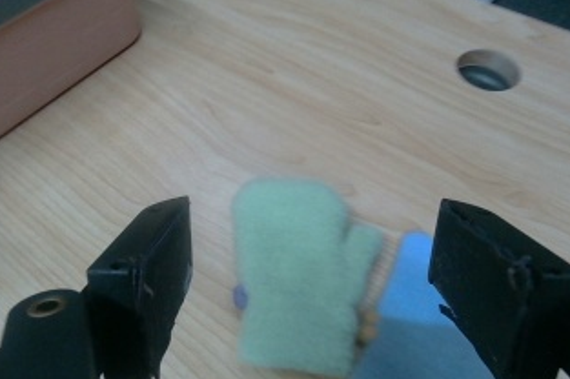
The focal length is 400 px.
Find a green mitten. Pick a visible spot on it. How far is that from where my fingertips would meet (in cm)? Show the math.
Where the fingertips would meet: pixel (303, 230), depth ≈ 11.2 cm
Green mitten: pixel (306, 254), depth ≈ 22.1 cm
Ahead = object depth - fingertip depth = 22.1 - 11.2 = 10.9 cm
Right of the fingertips ≈ 1.0 cm
Down from the fingertips ≈ 2.0 cm
Distance = sqrt(ahead^2 + right^2 + down^2) = sqrt(10.9^2 + 1.0^2 + 2.0^2) = 11.1 cm
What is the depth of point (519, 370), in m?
0.071
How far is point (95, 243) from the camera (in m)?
0.252
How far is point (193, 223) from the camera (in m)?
0.258
